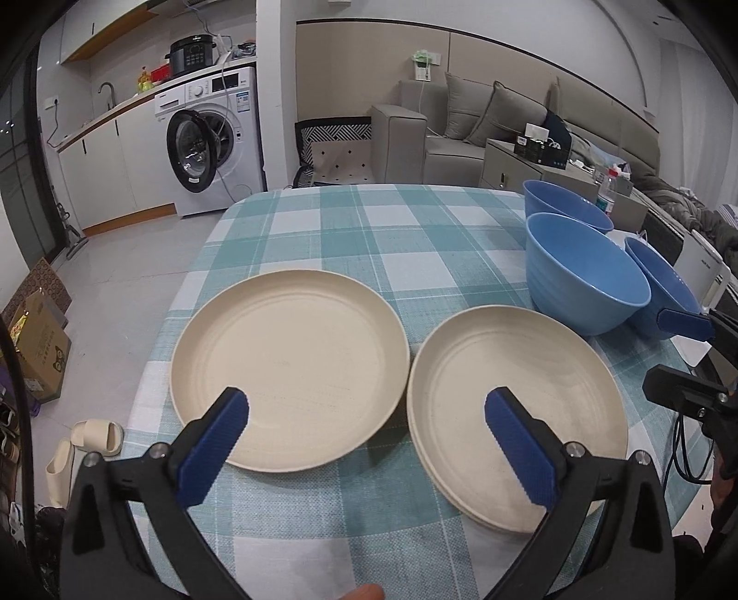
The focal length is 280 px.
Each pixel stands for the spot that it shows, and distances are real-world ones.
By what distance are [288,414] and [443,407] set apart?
117 mm

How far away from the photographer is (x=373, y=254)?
35.6 centimetres

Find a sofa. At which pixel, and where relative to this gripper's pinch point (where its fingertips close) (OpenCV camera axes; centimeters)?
(461,124), offset (59.1, -118.3, 131.0)

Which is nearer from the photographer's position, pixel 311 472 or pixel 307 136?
pixel 311 472

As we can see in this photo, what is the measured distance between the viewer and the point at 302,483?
161 millimetres

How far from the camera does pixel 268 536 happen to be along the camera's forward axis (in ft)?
0.424

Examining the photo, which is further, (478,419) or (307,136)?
(307,136)

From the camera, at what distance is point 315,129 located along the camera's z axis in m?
1.681

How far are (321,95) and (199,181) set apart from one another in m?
1.034

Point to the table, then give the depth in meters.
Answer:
(369, 221), 0.423 meters

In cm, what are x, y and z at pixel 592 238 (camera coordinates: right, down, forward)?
(29.2, -8.9, 27.4)

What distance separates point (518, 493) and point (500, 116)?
1.723 meters

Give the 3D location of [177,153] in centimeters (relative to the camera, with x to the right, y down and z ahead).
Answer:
(-105.5, -85.0, 113.7)

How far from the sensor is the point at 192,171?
120.6cm

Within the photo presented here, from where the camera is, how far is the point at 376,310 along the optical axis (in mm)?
254

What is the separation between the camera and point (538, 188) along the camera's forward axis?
1.310ft

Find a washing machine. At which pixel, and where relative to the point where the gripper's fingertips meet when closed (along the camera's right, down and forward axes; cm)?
(212, 143), offset (-72.5, -80.3, 88.9)

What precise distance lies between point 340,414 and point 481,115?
73.87 inches

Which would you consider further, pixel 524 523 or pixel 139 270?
pixel 139 270

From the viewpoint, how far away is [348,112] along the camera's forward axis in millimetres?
1640
